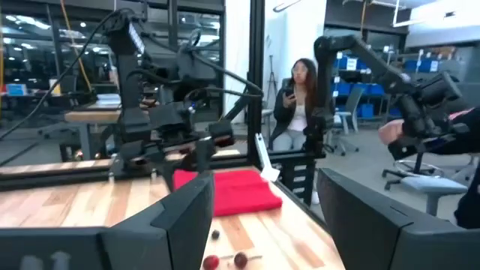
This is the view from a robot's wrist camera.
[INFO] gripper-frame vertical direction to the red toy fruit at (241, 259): down
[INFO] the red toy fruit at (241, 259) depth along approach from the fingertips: 18.3 cm
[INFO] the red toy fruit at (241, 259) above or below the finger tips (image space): below
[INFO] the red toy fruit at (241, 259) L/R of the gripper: left
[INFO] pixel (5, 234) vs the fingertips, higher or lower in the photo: lower
